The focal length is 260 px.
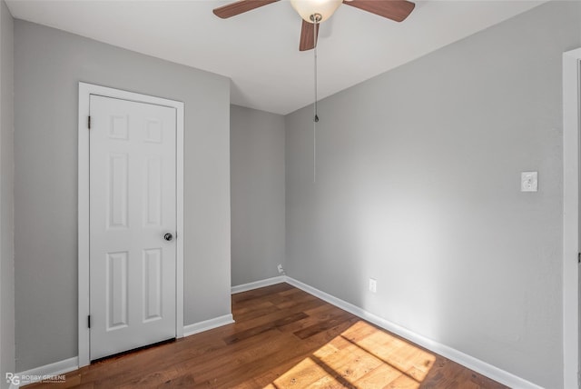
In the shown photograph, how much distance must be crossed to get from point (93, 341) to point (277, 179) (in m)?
2.66

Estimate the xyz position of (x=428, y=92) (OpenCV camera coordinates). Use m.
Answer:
(1.17, -0.86, 2.23)

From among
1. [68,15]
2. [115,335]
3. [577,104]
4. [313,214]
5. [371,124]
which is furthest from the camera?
[313,214]

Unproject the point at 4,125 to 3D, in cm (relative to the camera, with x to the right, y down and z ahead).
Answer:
(-175, -42, 162)

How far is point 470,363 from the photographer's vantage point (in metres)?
1.96

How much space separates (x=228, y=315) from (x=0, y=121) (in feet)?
7.48

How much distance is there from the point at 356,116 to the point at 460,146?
3.67 ft

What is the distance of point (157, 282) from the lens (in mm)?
2305

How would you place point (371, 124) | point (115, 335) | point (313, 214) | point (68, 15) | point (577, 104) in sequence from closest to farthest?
point (577, 104) → point (68, 15) → point (115, 335) → point (371, 124) → point (313, 214)

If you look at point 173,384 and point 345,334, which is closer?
point 173,384

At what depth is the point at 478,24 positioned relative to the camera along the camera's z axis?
184 cm

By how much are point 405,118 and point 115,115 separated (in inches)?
97.2

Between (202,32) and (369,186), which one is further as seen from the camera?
(369,186)

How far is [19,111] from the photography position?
181 cm

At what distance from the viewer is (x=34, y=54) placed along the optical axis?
186cm

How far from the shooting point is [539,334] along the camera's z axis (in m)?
1.65

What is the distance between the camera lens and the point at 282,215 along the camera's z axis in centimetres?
395

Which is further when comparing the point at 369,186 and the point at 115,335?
the point at 369,186

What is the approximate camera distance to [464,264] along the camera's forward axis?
2008mm

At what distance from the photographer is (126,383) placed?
1.82 m

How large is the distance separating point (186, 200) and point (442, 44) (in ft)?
8.31

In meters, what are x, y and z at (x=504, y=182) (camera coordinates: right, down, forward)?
(1.46, -0.08, 1.81)

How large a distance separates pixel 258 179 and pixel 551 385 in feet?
10.7
